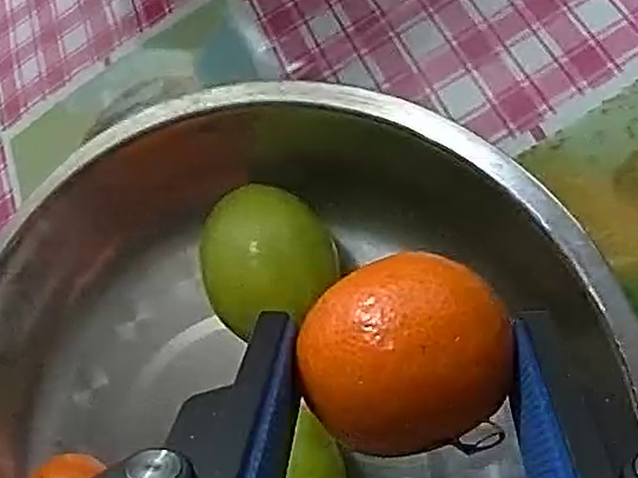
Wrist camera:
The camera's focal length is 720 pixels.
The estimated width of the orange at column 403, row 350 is 3 cm.
